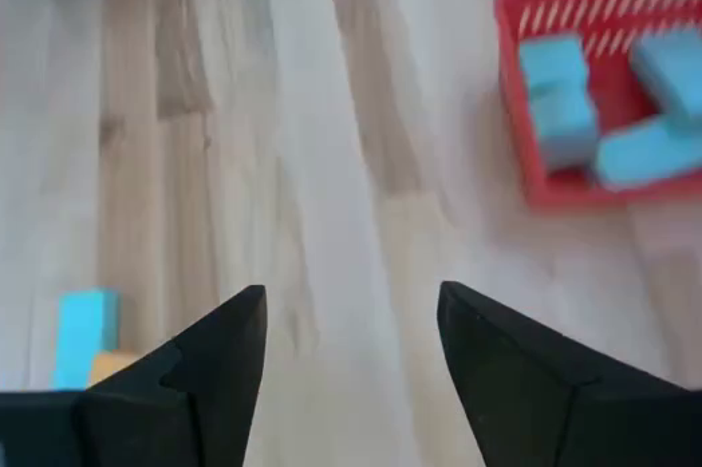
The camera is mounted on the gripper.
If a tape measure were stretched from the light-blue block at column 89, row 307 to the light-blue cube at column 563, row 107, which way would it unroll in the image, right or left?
Right
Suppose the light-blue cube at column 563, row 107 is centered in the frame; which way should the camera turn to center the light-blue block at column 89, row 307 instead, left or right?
Left
